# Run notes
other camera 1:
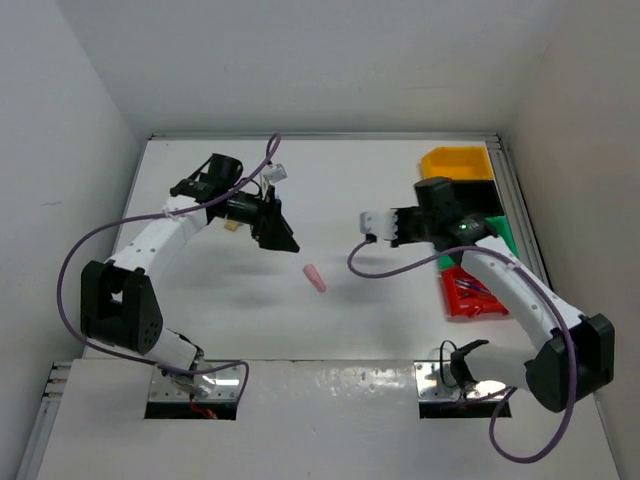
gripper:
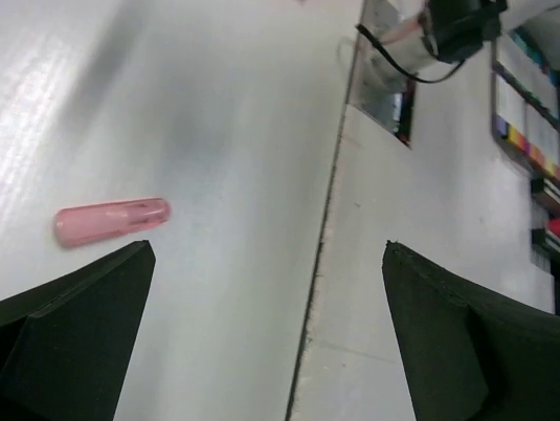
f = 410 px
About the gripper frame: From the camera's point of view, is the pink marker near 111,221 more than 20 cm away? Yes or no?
Yes.

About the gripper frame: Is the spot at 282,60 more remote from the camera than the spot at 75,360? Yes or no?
Yes.

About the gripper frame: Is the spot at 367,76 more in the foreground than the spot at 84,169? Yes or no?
No.

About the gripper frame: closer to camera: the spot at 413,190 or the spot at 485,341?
The spot at 485,341.

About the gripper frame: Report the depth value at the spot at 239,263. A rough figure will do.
38 cm.

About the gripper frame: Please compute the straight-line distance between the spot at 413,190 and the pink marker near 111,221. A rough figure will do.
40 cm.

